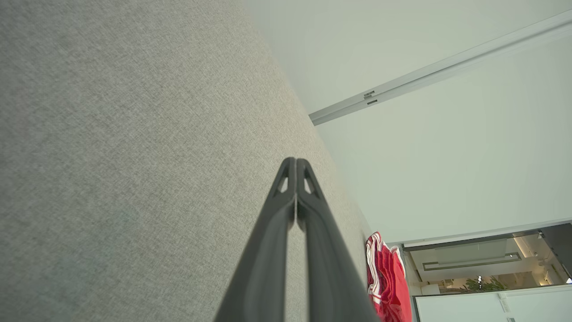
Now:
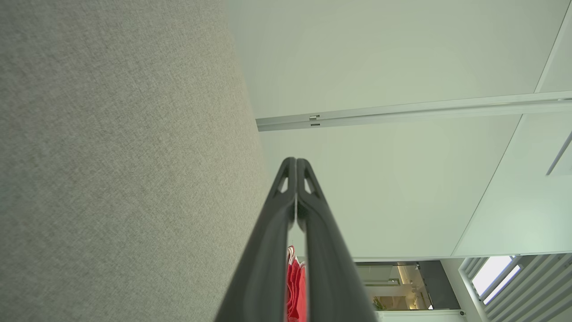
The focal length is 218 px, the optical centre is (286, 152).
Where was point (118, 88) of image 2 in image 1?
[179, 117]
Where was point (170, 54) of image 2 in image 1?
[214, 76]
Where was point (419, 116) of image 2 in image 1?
[498, 55]
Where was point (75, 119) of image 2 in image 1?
[154, 150]
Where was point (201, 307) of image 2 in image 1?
[295, 300]
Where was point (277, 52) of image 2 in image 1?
[313, 41]
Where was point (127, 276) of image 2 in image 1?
[223, 275]
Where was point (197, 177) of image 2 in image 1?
[264, 179]
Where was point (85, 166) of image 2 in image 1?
[170, 187]
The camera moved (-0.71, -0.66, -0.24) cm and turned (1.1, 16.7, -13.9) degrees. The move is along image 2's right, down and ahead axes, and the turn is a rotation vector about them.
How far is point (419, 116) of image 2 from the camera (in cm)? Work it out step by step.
In image 1: (498, 55)
Lens distortion: too large to triangulate
Depth by eye ≈ 71.6 cm
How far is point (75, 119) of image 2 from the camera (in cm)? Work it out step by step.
In image 1: (154, 150)
Lens distortion: too large to triangulate
Depth by eye ≈ 12.2 cm
